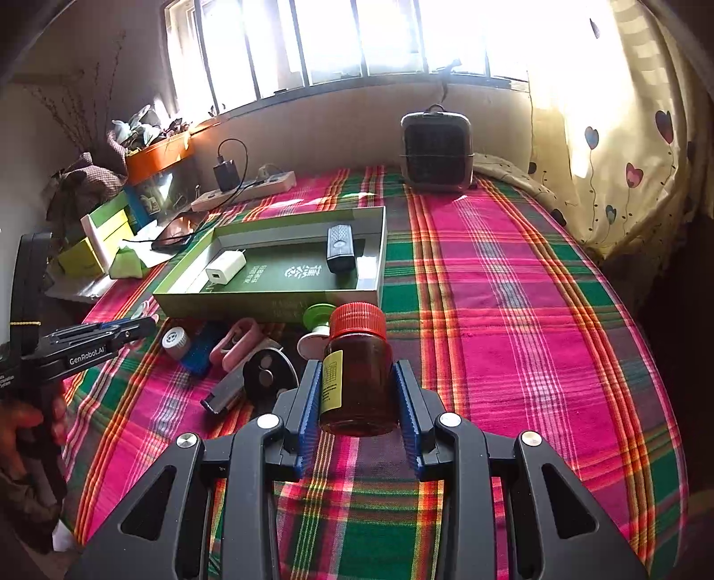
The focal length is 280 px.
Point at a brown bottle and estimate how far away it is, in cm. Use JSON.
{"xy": [358, 403], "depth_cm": 9.4}
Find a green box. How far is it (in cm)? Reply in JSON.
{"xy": [286, 276], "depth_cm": 28.2}
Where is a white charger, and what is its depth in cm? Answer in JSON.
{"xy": [219, 272], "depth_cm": 28.2}
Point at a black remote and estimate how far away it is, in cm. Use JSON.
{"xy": [340, 248], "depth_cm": 26.4}
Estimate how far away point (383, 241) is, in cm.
24.4
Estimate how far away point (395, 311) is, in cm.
22.5
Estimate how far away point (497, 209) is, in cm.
34.8
